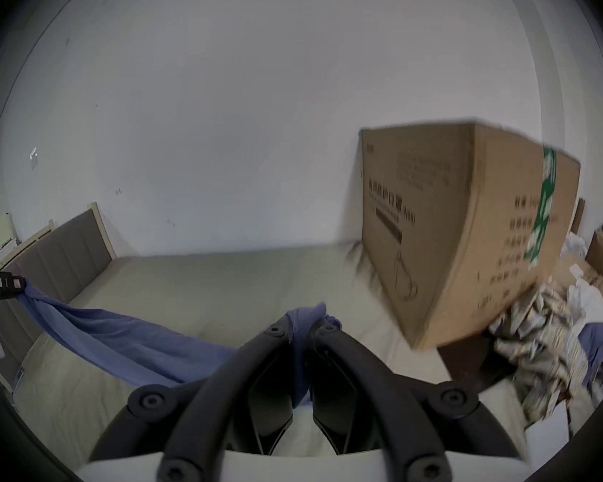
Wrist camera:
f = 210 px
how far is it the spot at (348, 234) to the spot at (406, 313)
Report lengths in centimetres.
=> 53.8 cm
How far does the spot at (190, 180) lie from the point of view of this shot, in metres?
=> 0.793 m
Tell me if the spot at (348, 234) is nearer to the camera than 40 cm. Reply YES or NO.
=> NO
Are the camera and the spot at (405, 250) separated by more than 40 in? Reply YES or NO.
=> NO
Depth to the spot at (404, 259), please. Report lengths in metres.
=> 0.442 m
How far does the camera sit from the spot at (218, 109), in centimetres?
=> 66.2 cm
